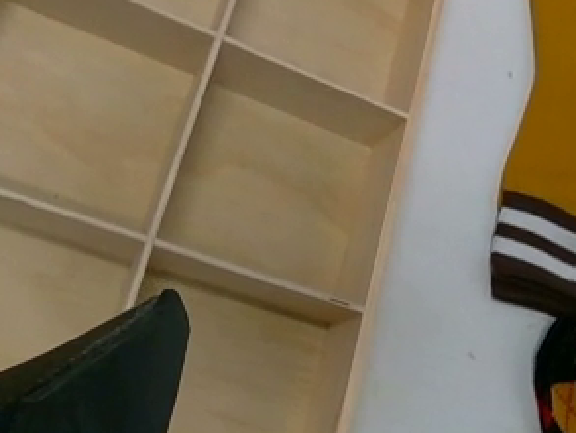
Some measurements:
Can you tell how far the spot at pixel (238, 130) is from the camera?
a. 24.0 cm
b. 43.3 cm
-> b. 43.3 cm
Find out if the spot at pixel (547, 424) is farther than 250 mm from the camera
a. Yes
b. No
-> a. Yes
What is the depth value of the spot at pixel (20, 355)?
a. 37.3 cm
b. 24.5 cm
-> a. 37.3 cm
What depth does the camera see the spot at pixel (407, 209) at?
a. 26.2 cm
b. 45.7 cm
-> b. 45.7 cm
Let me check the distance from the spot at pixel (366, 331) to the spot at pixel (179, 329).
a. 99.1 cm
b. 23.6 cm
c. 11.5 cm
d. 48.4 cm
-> b. 23.6 cm
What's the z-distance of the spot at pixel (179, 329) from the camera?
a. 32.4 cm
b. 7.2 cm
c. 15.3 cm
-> c. 15.3 cm
